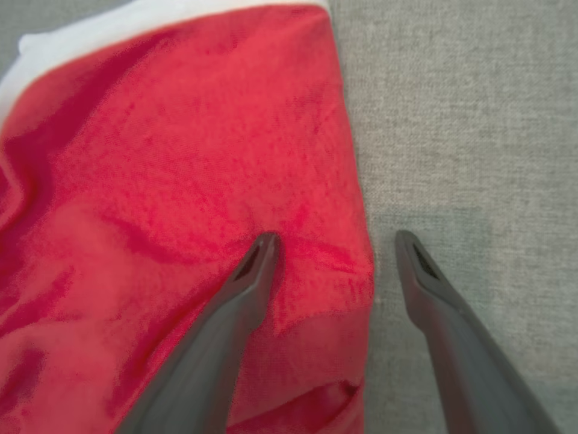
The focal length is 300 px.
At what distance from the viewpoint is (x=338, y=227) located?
0.346 ft

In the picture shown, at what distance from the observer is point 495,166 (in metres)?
0.093

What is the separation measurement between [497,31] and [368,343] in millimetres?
122

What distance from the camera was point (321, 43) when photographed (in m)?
0.112

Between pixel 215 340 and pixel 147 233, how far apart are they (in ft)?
0.255

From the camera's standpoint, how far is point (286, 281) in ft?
0.361

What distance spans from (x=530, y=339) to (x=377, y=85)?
0.103 meters

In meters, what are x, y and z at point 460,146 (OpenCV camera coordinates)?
(0.060, -0.025, 0.097)

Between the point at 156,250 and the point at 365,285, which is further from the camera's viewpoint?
the point at 156,250

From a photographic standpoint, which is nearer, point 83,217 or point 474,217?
point 474,217

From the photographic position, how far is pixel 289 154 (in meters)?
0.112

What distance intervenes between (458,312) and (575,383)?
0.060 meters

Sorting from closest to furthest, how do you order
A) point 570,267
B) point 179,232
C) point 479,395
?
point 479,395 → point 570,267 → point 179,232

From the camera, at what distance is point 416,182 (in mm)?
101

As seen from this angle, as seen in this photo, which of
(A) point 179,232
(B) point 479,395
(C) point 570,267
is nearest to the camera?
(B) point 479,395

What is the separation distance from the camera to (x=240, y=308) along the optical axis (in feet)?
0.262

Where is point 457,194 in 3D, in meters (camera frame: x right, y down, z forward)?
(0.058, -0.008, 0.096)

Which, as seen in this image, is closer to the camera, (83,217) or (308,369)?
(308,369)

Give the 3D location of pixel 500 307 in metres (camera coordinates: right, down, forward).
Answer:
(0.069, 0.030, 0.090)

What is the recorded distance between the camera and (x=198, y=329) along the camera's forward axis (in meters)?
0.073

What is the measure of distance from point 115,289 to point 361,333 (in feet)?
0.324

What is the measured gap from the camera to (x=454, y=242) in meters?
0.096
